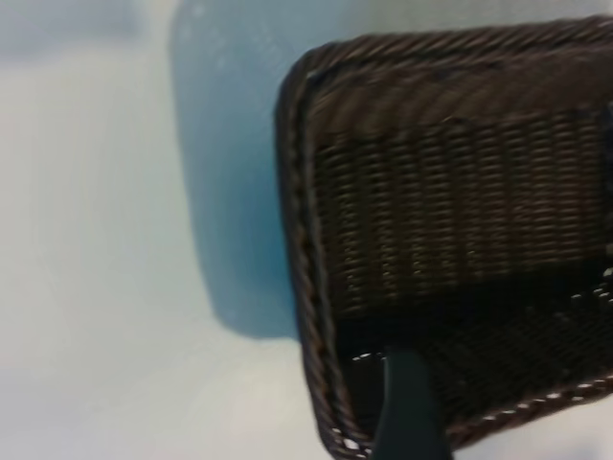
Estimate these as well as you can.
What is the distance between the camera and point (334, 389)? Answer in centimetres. 20.1
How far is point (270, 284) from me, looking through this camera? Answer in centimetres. 25.2
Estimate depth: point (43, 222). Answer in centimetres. 20.9
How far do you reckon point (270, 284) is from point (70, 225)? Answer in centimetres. 9.6
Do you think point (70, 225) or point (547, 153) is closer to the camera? point (70, 225)
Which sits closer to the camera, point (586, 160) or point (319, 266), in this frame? point (319, 266)
